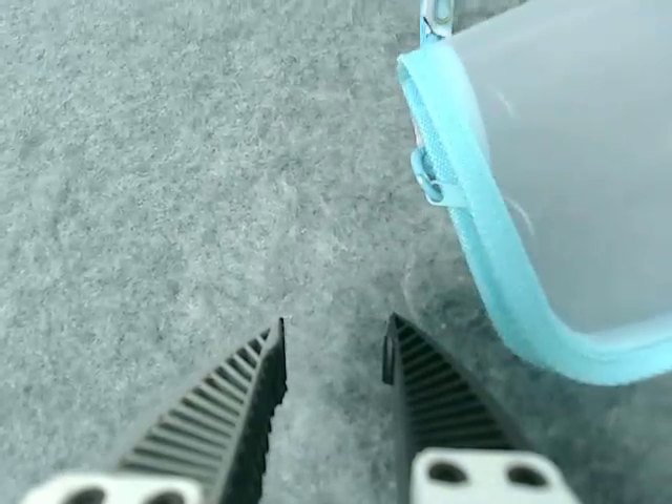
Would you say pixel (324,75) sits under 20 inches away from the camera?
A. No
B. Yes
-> B
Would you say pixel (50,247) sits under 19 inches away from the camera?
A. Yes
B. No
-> A
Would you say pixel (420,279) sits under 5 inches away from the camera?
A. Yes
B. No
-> B
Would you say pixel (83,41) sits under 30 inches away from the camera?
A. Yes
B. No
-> A
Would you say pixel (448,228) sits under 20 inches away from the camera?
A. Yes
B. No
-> A
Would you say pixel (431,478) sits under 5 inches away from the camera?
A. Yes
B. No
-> A
